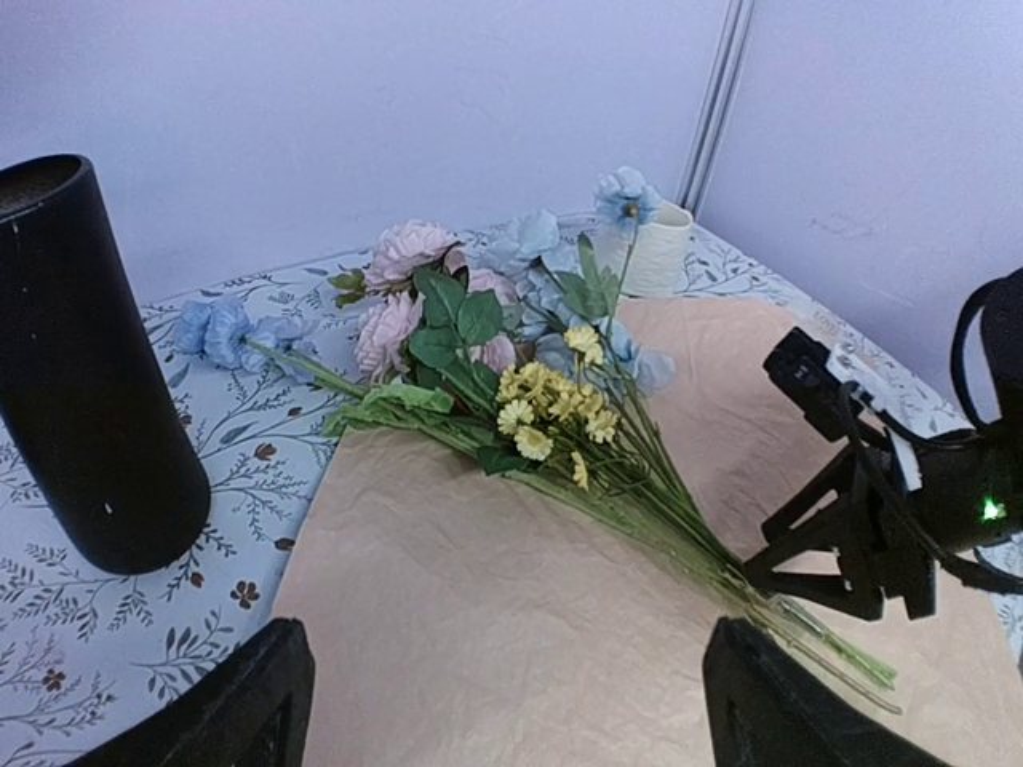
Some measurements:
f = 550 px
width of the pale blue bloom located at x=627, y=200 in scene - 5.8 cm
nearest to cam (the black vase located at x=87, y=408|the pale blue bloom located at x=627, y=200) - the black vase
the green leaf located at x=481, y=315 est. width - 3.2 cm
